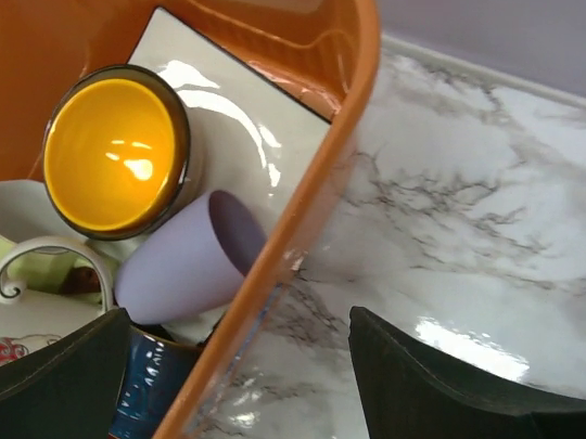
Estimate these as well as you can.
Should the TCP slide left or right to align with the orange basket at column 2, row 59?
(a) left
(b) right
a

Project the fingertip-to-orange basket at column 2, row 59 vector onto the approach axis: how long is it?
(a) 23.8 cm
(b) 13.2 cm
(c) 7.3 cm
(d) 4.1 cm
a

